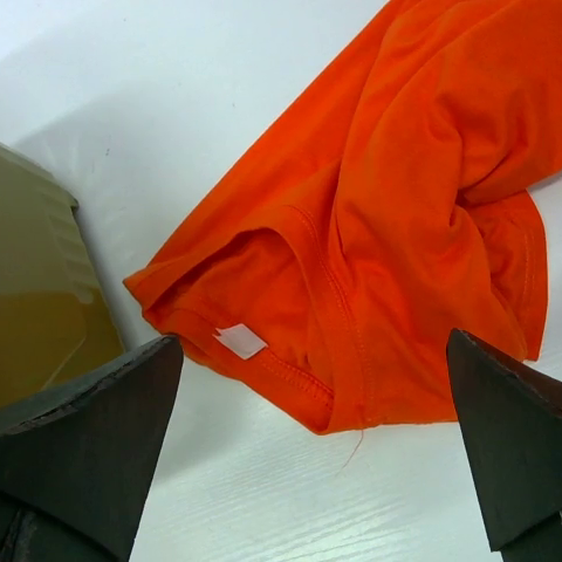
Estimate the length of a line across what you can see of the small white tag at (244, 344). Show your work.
Actual span ≈ 2.6 cm
Edge pixels: (225, 328), (255, 353)
Span in pixels = √((255 - 225)² + (353 - 328)²) = 39 px
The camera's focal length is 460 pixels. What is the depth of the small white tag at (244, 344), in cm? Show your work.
Distance from the camera = focal length · actual span / span in pixels = 460 · 2.6 / 39 = 30.7 cm
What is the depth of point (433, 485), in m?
0.29
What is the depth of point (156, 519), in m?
0.32
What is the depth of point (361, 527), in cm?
29.7
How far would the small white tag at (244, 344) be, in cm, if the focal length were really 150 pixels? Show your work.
Distance from the camera = focal length · actual span / span in pixels = 150 · 2.6 / 39 = 10.0 cm
